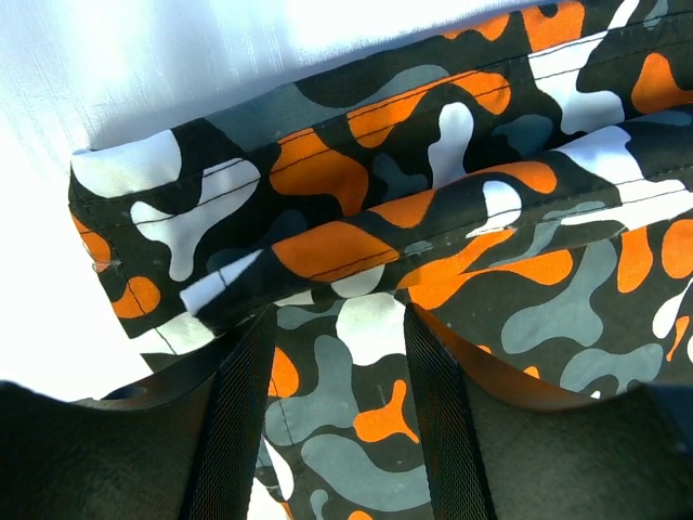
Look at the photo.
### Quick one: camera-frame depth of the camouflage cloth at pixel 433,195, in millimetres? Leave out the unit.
123

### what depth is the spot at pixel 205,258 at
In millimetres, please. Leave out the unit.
132

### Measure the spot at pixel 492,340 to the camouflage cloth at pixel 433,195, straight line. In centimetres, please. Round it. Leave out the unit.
8

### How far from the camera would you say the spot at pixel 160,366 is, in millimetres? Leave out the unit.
145

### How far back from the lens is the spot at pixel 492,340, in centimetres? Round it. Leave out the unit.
17

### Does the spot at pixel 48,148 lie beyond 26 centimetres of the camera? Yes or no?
No

